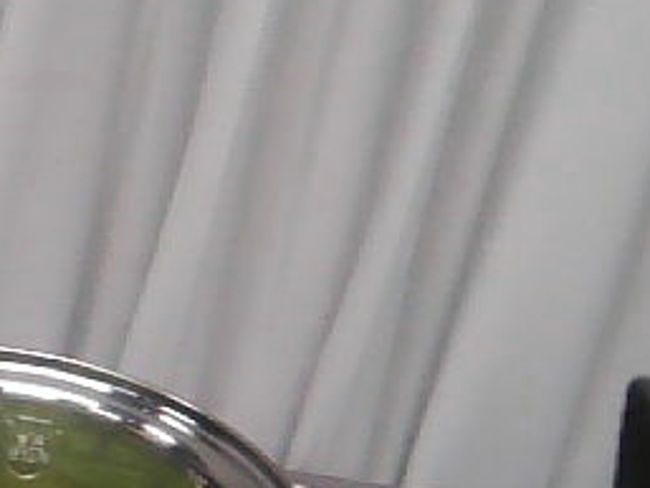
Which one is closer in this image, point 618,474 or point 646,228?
point 618,474

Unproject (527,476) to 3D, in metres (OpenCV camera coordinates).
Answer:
(0.143, 0.164, 0.902)

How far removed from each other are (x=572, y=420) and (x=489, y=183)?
0.633 ft

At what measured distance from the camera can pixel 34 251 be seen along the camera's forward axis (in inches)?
30.59

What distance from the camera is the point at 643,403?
0.370 ft

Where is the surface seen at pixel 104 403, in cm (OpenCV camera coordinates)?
(-10.1, 7.3, 57.4)

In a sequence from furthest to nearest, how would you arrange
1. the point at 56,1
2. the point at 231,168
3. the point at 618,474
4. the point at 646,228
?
1. the point at 646,228
2. the point at 231,168
3. the point at 56,1
4. the point at 618,474

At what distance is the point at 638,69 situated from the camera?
31.77 inches

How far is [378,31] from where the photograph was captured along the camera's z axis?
0.784 m

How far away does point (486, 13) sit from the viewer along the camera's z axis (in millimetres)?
783

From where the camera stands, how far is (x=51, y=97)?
73.8 cm

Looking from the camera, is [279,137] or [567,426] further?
[567,426]

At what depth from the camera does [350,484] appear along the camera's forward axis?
0.849 metres

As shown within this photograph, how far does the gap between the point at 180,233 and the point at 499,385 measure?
25.0 cm

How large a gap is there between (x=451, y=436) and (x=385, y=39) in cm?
28.5

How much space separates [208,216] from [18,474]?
25.3 cm

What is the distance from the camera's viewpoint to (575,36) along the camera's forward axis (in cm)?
80.5

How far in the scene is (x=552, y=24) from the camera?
0.804 m

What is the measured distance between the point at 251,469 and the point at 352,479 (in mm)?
340

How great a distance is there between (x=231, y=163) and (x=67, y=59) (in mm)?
120

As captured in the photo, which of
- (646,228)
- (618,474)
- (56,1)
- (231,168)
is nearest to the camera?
(618,474)

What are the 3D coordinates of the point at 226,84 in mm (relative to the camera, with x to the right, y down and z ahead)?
(-60, -97, 753)

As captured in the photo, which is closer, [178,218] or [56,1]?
[56,1]
